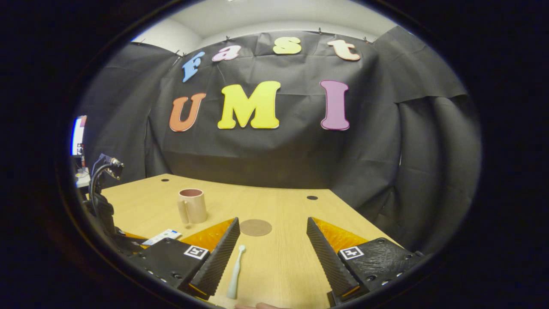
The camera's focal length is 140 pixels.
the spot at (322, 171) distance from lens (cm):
72
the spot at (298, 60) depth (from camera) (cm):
67
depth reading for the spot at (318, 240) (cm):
10
